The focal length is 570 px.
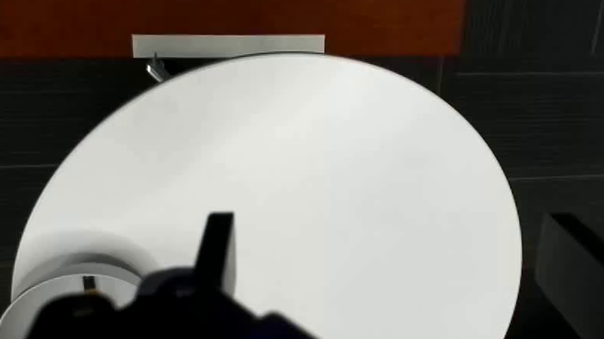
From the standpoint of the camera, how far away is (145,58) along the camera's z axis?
4.068 feet

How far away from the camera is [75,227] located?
58.2 cm

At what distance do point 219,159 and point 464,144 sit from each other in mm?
276

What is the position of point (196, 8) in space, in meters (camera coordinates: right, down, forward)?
(-0.231, -0.354, 1.230)

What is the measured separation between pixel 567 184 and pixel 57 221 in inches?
56.03

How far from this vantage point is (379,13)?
4.334 ft

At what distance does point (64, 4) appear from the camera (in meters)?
1.17

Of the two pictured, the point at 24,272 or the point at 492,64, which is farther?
the point at 492,64

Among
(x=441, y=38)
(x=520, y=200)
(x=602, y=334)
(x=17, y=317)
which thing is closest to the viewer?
(x=602, y=334)

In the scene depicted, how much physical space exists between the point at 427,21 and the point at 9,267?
3.808ft

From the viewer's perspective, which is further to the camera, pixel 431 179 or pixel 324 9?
pixel 324 9

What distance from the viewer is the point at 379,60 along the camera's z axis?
1.36 metres

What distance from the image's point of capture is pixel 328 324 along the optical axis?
69.4cm

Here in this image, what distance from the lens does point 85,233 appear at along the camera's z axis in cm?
58.7

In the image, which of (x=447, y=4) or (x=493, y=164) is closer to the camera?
(x=493, y=164)

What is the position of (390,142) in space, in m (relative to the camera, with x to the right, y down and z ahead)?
(0.097, -0.030, 0.626)

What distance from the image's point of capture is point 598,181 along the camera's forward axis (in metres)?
1.62

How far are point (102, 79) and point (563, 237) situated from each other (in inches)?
48.04

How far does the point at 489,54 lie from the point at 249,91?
101.0 centimetres

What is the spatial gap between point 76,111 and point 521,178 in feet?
3.79

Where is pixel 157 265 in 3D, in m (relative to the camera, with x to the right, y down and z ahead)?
(-0.160, 0.107, 0.618)

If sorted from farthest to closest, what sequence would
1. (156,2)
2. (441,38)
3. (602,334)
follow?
(441,38), (156,2), (602,334)

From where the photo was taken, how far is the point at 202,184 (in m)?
0.60
